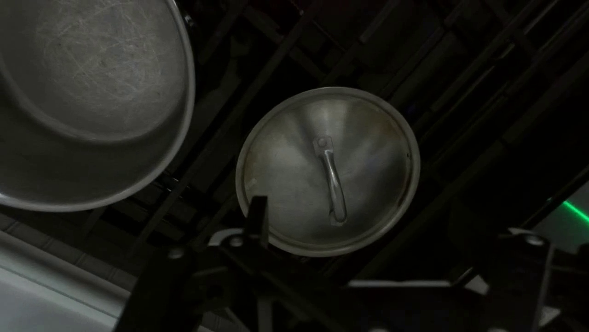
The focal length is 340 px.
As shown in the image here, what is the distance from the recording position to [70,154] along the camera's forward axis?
28.6 cm

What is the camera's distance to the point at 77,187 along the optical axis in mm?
254

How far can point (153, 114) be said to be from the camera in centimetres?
30.5

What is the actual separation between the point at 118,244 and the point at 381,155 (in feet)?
0.98

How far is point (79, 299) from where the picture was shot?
416mm

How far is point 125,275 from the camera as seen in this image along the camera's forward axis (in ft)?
1.58

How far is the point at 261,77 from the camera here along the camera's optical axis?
30.8 centimetres

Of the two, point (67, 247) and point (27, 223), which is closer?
point (27, 223)

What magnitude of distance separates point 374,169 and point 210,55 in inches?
7.82

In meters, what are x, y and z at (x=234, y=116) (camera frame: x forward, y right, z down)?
(0.318, -0.058, -0.048)

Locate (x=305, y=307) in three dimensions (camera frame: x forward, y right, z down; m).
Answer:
(0.080, 0.002, 0.033)

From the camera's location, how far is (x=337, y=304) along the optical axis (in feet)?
0.26

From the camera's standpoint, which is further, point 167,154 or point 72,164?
point 72,164

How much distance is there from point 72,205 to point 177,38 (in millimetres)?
154

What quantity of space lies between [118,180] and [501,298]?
26.1 cm

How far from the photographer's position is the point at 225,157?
33.9 cm

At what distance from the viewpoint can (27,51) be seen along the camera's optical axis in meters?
0.27

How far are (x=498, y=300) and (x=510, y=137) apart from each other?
34.2 cm

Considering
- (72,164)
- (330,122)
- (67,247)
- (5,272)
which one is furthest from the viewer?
(67,247)

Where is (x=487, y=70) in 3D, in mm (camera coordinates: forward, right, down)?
(330, 187, -95)

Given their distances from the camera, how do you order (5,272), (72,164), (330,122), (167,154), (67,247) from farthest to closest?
(67,247) → (5,272) → (330,122) → (72,164) → (167,154)

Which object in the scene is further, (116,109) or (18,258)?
(18,258)

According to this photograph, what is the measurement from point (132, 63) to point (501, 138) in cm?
37.0
